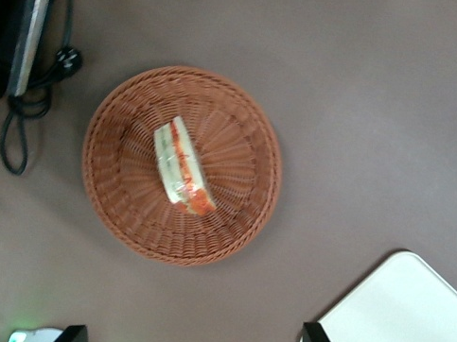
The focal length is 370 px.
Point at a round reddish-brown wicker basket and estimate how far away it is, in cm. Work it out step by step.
Pixel: (128, 227)
Edges: (109, 94), (253, 237)
Span in the image = √((253 − 109)² + (237 − 94)²) = 203 px
Actual span ≈ 29.3 cm
Distance from the camera = focal length × actual span / span in the image = 370 × 29.3 / 203 = 53.4 cm
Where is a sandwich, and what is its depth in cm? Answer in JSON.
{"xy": [182, 163], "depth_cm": 49.4}
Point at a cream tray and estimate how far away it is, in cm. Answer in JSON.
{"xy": [429, 333], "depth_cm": 63.5}
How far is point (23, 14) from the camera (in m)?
0.467
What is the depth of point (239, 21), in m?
0.532
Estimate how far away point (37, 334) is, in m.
0.677
